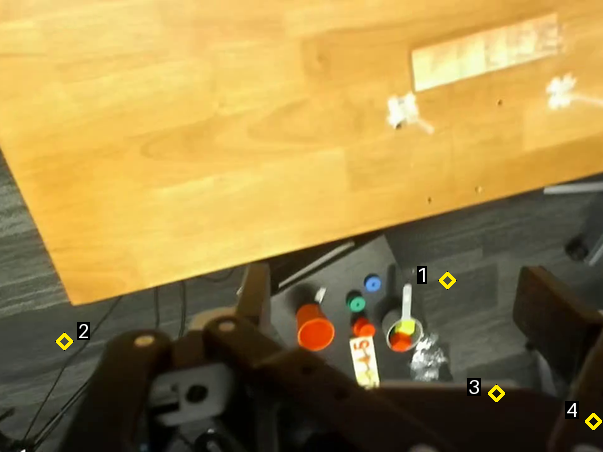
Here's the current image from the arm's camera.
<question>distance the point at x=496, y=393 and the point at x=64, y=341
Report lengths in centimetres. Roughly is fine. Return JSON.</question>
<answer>{"answer_cm": 161}</answer>
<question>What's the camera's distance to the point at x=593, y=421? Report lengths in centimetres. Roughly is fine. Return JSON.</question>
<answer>{"answer_cm": 8}</answer>
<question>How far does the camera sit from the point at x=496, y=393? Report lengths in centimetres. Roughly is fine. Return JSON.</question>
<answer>{"answer_cm": 9}</answer>
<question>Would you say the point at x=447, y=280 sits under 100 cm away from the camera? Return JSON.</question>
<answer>{"answer": false}</answer>
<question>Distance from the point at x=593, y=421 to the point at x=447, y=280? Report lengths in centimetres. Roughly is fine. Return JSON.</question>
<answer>{"answer_cm": 163}</answer>
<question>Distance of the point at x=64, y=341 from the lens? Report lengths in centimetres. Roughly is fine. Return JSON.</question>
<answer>{"answer_cm": 146}</answer>
